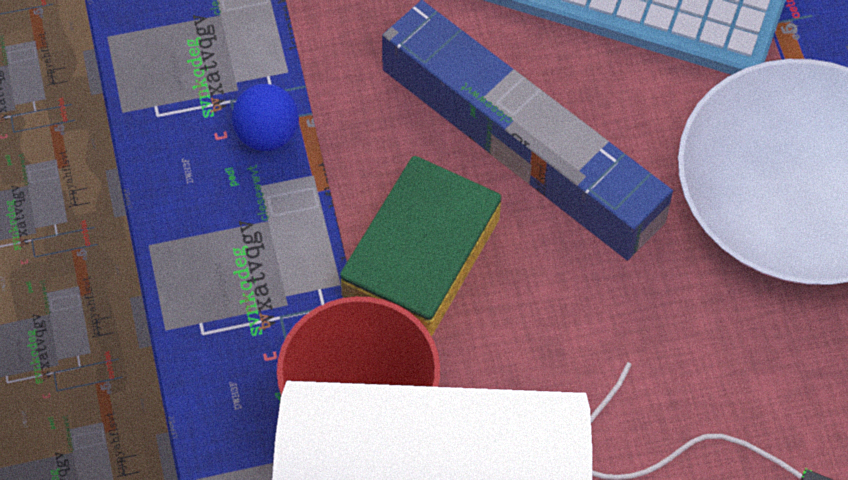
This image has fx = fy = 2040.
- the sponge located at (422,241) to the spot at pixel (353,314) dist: 0.10 m.
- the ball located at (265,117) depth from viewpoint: 1.28 m.
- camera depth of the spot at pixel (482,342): 1.25 m.
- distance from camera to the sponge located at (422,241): 1.25 m.
